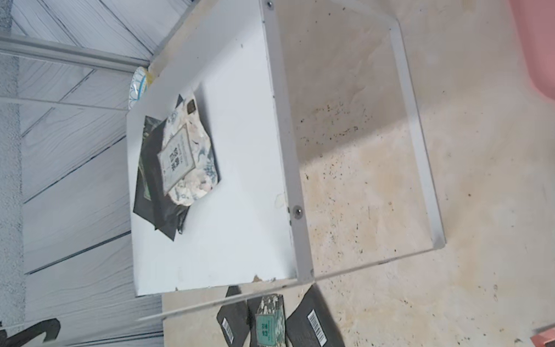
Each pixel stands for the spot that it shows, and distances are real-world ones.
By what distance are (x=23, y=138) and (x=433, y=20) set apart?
818 mm

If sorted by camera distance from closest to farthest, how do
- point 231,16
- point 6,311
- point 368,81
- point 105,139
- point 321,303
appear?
1. point 231,16
2. point 368,81
3. point 321,303
4. point 6,311
5. point 105,139

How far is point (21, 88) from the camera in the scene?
83.1 cm

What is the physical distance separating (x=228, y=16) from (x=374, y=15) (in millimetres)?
152

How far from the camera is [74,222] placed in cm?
83.2

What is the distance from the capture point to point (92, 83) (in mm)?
881

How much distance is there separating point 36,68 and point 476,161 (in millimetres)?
884

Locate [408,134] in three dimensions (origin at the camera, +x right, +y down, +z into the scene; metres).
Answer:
(0.124, -0.034, 0.329)

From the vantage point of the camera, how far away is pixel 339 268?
0.41 metres

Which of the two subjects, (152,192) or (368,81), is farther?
(368,81)

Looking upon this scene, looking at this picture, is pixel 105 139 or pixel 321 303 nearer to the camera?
pixel 321 303

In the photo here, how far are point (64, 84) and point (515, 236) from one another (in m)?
0.90

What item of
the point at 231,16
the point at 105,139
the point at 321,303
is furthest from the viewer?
the point at 105,139

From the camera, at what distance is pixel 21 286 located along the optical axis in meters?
0.78

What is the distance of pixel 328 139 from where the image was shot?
420 mm

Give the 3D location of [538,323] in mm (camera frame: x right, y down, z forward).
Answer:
(186, 99, 241)

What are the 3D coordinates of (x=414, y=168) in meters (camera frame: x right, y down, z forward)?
(0.127, -0.004, 0.324)

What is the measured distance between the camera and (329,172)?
0.42 meters

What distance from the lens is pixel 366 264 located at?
368 mm

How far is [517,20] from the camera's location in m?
0.24

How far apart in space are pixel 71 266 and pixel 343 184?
65.3 cm

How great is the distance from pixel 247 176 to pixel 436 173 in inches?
6.61

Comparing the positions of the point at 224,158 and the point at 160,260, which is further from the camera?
the point at 160,260
